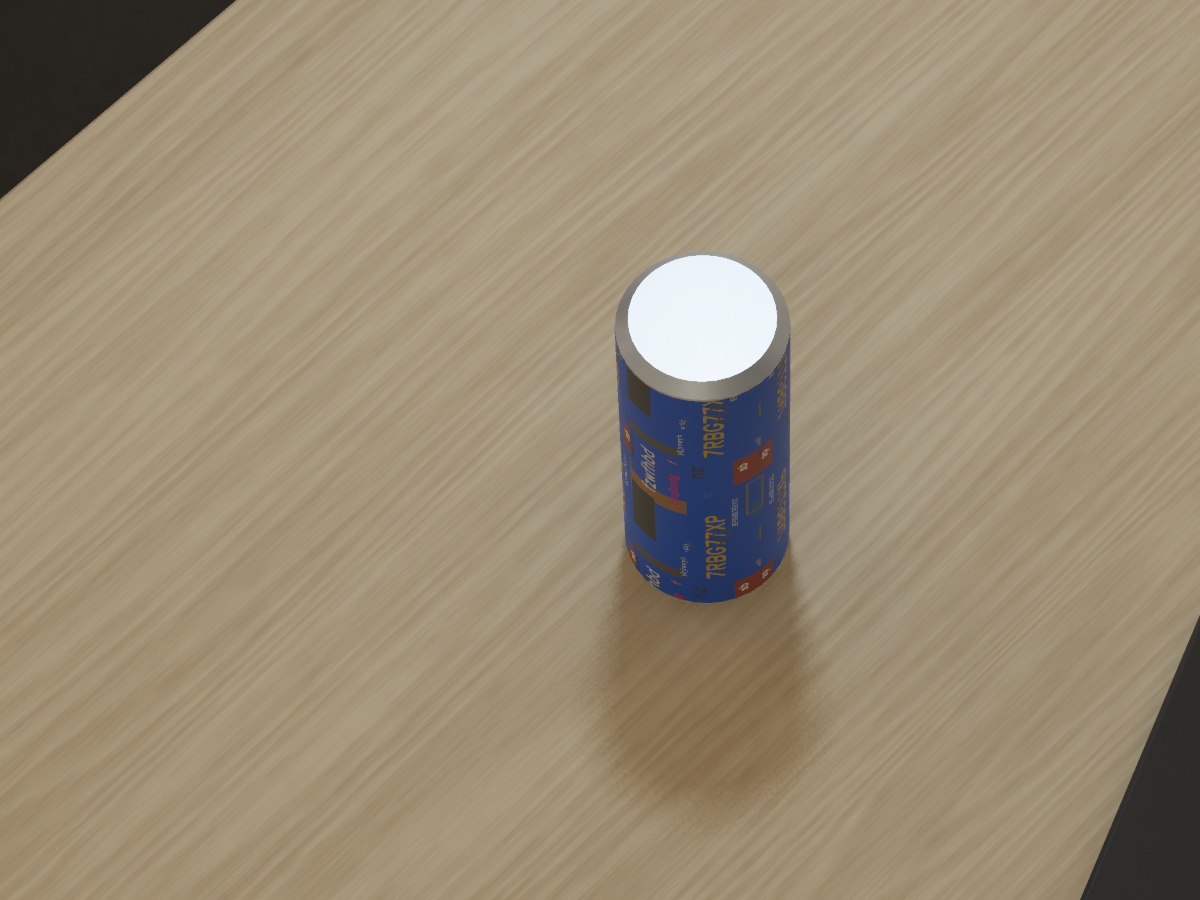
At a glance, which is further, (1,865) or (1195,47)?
(1195,47)

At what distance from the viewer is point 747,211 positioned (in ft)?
5.562

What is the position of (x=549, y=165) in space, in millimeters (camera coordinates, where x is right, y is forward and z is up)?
(-17, 1707, 97)

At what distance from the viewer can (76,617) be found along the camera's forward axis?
1.623m

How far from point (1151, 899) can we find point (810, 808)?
0.111m

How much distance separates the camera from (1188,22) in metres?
1.730

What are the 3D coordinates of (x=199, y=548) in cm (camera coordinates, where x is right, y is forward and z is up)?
(-13.0, 163.5, -3.2)

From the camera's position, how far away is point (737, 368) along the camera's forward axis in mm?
1506

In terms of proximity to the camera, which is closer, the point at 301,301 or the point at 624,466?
the point at 624,466

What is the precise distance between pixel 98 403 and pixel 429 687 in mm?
155

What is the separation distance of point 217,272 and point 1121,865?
0.370 metres

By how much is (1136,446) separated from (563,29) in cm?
25.4

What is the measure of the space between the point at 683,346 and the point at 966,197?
0.710 feet

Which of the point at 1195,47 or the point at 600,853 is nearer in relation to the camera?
the point at 600,853

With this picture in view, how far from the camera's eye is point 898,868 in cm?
156.8

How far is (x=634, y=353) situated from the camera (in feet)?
4.958

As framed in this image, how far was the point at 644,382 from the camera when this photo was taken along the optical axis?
1.510 m

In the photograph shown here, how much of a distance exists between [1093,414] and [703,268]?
0.186 m

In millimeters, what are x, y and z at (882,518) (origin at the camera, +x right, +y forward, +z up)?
(92, 1633, -22)

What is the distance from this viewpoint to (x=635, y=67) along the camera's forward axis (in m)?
1.727

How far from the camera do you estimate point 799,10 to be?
1737mm
